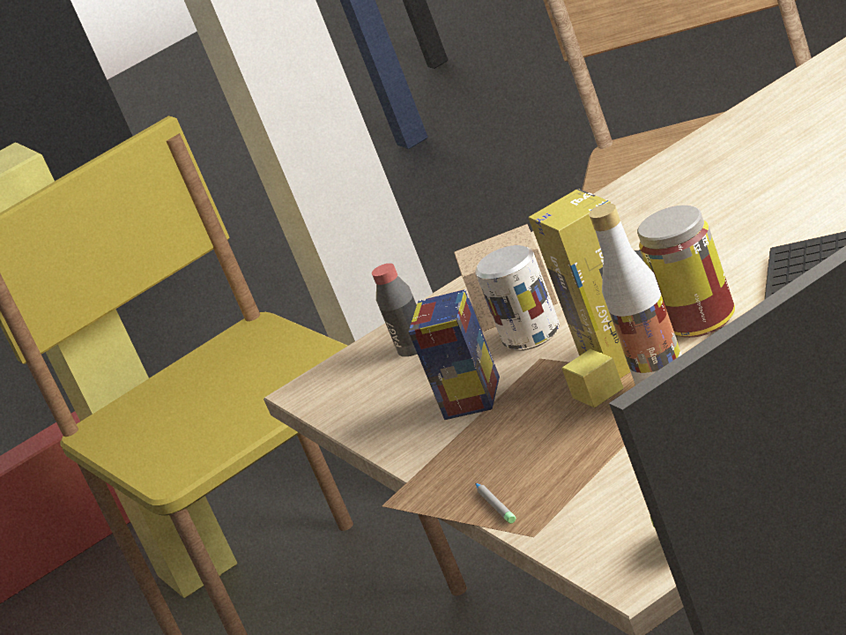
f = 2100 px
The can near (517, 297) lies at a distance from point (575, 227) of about 0.2 m.
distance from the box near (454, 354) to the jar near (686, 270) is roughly 0.3 m
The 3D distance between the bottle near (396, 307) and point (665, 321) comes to 0.4 m.
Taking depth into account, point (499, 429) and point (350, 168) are 1.3 m apart.
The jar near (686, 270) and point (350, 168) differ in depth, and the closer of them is the jar near (686, 270).
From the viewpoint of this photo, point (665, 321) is 2.3 m away.
